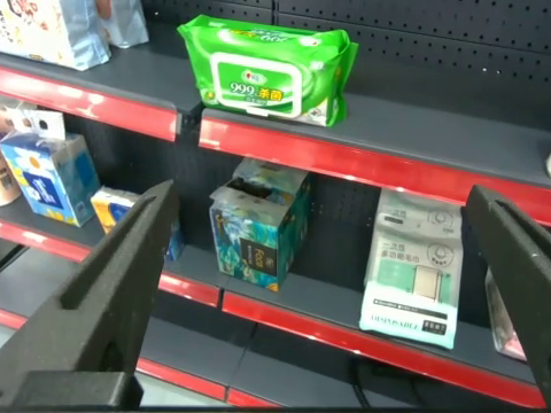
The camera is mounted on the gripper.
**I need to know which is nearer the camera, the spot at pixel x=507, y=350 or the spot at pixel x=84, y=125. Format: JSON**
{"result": "spot at pixel x=507, y=350"}

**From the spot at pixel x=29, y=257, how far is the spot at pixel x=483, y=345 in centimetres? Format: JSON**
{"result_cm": 125.5}

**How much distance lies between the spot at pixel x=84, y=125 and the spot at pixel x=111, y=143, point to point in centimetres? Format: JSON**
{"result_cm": 7.3}

